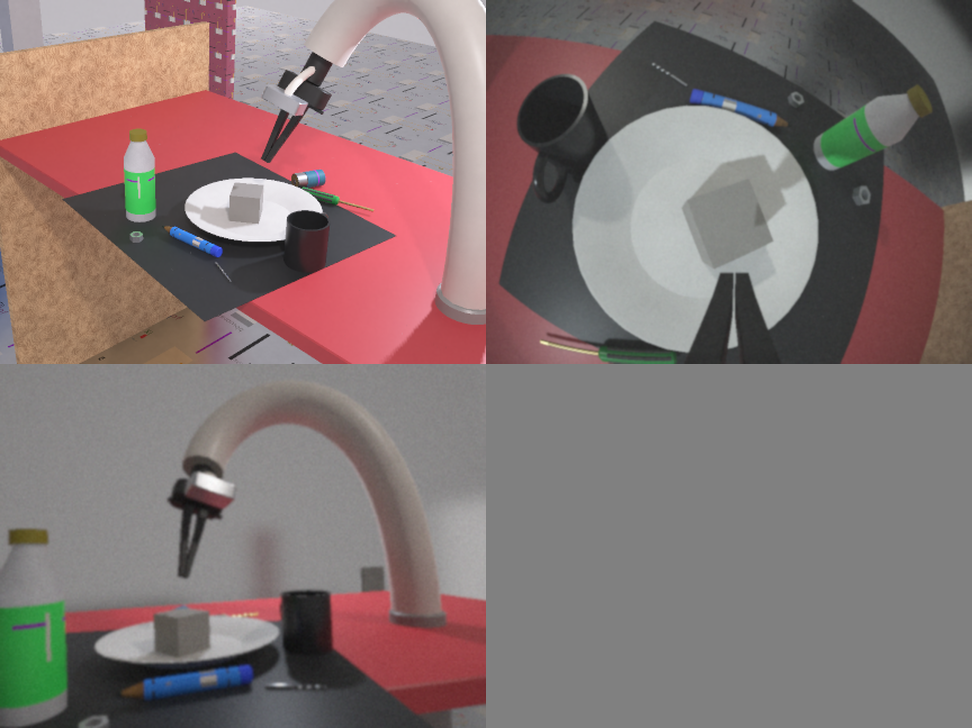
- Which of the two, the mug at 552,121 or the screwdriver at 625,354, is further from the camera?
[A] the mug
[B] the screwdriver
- [A] the mug
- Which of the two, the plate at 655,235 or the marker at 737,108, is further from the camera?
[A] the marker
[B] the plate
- [A] the marker
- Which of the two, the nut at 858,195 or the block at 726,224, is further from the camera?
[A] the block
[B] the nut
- [B] the nut
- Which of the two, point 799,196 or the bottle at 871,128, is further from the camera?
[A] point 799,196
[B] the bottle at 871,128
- [A] point 799,196
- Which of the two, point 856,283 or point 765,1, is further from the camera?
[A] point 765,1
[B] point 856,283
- [A] point 765,1
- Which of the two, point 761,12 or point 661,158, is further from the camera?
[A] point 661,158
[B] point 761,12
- [B] point 761,12
